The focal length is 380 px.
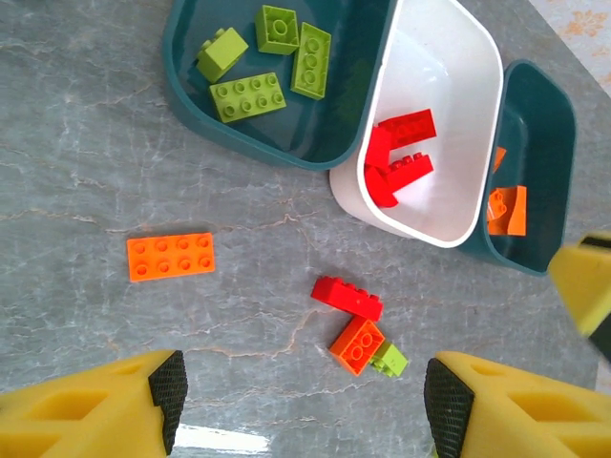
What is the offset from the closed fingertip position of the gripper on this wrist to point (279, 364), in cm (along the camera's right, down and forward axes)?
(-2.1, 8.8, 25.0)

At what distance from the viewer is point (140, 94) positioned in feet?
0.95

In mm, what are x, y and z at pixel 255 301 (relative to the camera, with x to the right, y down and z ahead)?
(-40, 64, 334)

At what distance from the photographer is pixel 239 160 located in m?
0.33

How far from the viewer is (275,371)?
342 mm

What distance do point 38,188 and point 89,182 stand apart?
31 mm

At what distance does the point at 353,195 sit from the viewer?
0.33 meters

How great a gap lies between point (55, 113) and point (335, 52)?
253 mm

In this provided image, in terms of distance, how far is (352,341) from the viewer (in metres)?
0.36

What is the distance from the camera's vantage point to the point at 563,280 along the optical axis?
168mm

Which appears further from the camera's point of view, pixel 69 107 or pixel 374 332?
pixel 374 332

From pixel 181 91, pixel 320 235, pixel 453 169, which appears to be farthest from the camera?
pixel 453 169

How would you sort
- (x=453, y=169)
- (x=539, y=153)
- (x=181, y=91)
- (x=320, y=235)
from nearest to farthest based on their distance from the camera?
(x=181, y=91), (x=320, y=235), (x=453, y=169), (x=539, y=153)

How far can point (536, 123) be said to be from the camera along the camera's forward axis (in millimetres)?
519

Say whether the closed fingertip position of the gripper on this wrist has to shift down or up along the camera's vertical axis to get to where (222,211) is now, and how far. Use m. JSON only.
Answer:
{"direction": "up", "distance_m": 0.051}

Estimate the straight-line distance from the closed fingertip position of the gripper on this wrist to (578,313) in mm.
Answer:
132

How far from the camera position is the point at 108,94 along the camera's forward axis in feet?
0.91

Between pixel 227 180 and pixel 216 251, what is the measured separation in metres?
0.06

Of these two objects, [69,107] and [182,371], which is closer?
[182,371]

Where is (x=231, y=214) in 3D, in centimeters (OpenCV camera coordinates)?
(-6.0, -1.4, 32.4)

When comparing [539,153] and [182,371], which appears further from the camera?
[539,153]

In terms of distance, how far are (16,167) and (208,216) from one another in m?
0.13

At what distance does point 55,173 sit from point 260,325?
0.20 meters

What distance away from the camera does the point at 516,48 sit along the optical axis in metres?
0.54

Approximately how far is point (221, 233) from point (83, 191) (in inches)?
4.20

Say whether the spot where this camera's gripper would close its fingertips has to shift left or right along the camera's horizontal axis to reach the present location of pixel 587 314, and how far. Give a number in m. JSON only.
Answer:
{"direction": "right", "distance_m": 0.116}

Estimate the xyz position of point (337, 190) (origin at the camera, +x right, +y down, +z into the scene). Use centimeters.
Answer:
(3.5, -3.7, 35.6)
